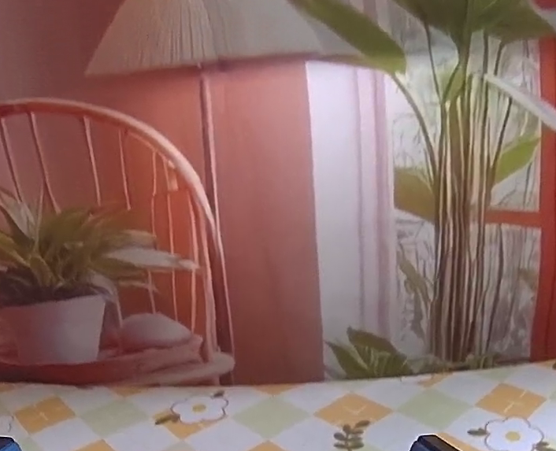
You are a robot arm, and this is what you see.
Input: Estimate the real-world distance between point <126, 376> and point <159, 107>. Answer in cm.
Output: 34.3 centimeters.
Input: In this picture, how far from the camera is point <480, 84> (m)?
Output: 0.642 meters.
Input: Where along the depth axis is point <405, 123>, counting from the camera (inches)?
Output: 25.7 inches.
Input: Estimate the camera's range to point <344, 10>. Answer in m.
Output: 0.600 meters.
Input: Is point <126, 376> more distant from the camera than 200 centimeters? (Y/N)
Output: N.
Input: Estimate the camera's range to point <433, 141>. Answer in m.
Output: 0.662 meters.
